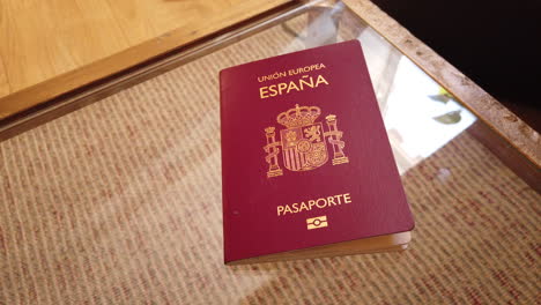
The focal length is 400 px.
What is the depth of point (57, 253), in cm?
23.3
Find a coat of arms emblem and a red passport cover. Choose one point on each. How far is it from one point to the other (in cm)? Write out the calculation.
Coat of arms emblem: at (303, 141), depth ≈ 22.0 cm
Red passport cover: at (305, 154), depth ≈ 21.7 cm
Difference across the image ≈ 0.7 cm
Depth difference = 22.0 − 21.7 = 0.3 cm
Straight-line distance = √(difference across the image² + depth difference²) = √(0.7² + 0.3²) = 0.8 cm
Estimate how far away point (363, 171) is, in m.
0.21
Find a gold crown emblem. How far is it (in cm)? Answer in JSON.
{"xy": [298, 116], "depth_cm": 22.9}
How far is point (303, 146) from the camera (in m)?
0.22
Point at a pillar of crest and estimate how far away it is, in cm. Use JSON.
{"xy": [335, 141], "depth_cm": 21.9}
